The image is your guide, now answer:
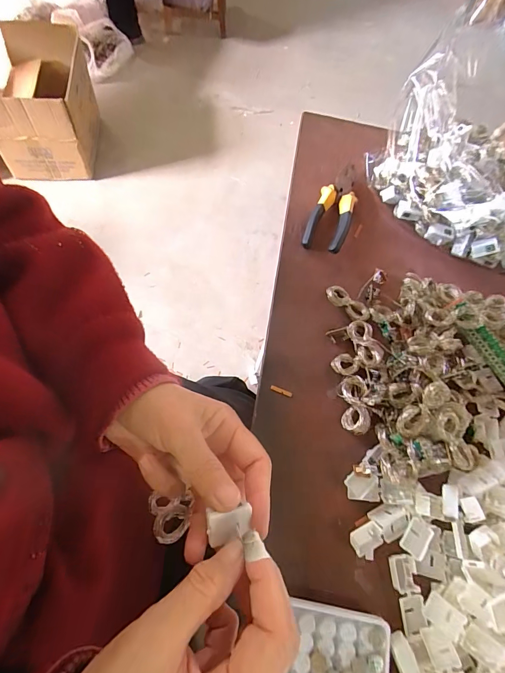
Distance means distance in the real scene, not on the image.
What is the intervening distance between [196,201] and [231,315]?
0.50 meters

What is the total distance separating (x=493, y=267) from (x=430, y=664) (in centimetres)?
40.0

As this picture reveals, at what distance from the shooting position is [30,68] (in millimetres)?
1307

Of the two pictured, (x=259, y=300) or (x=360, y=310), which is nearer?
(x=360, y=310)

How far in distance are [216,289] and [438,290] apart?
90.9cm

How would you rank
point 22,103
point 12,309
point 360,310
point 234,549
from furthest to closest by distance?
1. point 22,103
2. point 360,310
3. point 12,309
4. point 234,549

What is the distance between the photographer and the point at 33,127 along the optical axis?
1156 mm

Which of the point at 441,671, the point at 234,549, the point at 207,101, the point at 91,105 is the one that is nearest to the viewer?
the point at 234,549

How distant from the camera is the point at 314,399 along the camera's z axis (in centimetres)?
35.4

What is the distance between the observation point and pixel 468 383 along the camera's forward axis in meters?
0.37

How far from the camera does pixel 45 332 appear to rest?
0.24m

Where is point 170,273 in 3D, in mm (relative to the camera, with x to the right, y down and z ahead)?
(-288, -221, 1259)

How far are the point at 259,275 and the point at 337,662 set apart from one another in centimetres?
111.0

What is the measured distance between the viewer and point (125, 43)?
5.357 feet

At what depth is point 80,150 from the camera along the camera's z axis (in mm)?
1241

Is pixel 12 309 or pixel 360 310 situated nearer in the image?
pixel 12 309

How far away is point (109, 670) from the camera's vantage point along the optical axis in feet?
0.51

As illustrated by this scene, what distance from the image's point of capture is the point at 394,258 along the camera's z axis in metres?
0.45

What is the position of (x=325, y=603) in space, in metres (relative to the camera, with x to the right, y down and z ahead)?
(0.057, 0.209, 0.279)

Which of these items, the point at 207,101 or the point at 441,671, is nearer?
the point at 441,671

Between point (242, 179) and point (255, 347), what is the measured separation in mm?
782

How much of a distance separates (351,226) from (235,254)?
0.90 metres

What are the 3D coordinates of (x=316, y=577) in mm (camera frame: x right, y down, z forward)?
(52, 195, 288)
